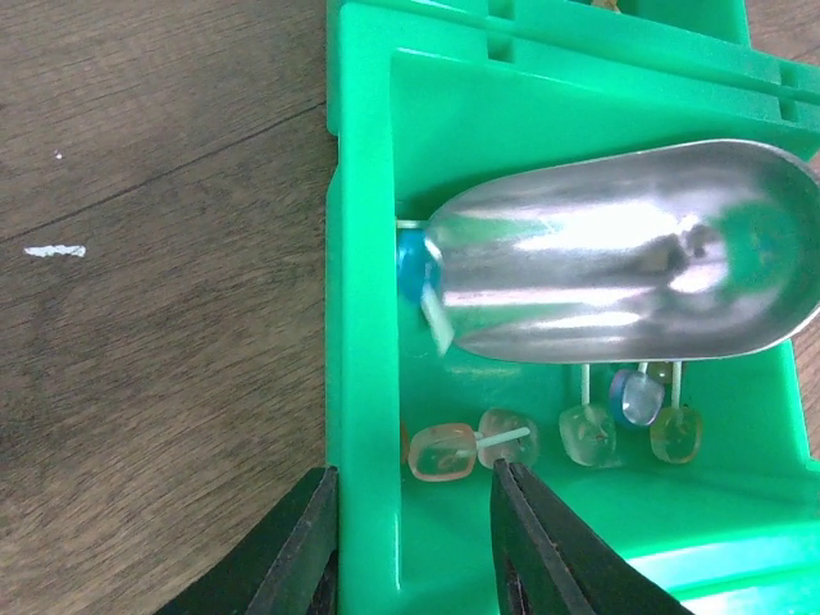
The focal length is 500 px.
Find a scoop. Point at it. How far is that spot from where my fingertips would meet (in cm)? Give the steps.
Where the fingertips would meet: pixel (418, 494), depth: about 9.5 cm
Scoop: pixel (679, 250), depth: about 13.4 cm
Ahead = object depth - fingertip depth = 13.4 - 9.5 = 3.9 cm
Right of the fingertips: about 7.0 cm
Down from the fingertips: about -5.1 cm
Distance = sqrt(ahead^2 + right^2 + down^2) = sqrt(3.9^2 + 7.0^2 + (-5.1)^2) = 9.5 cm
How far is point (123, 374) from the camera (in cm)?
14.6
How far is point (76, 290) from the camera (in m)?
0.145
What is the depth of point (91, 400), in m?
0.142
